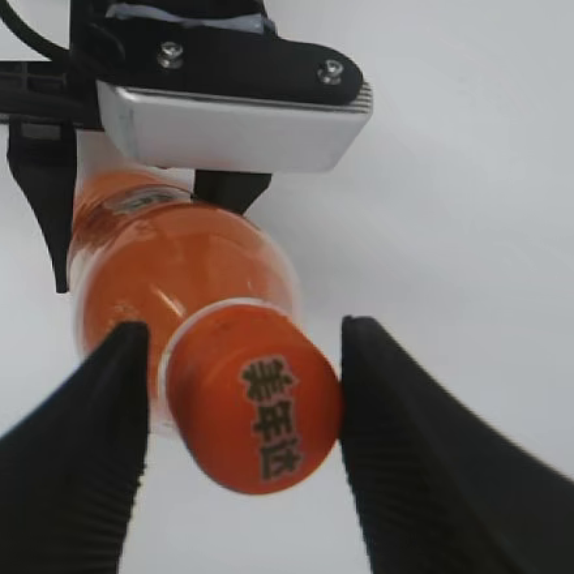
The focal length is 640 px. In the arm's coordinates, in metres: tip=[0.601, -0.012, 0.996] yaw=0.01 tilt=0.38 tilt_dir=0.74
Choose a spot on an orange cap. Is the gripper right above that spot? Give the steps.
Orange cap: pixel (255, 397)
Going straight down, the gripper lands at: (247, 371)
Gap right in the picture ≈ -0.003 m
Gap up in the picture ≈ 0.001 m
Picture right, in the arm's axes = (cos(yaw), sin(yaw)) = (cos(0.01), sin(0.01)) = (1.000, 0.010)
Picture up, in the arm's axes = (-sin(yaw), cos(yaw)) = (-0.010, 1.000)
Move = gap right · picture right + gap up · picture up = -0.003 · (1.000, 0.010) + 0.001 · (-0.010, 1.000) = (-0.003, 0.001) m
Target = tip + move = (0.601, -0.012) + (-0.003, 0.001) = (0.598, -0.011) m
Length of the move = √((-0.003)² + 0.001²) = 0.003 m
Lined up (within 0.02 m)? 0.003 < 0.02, so yes
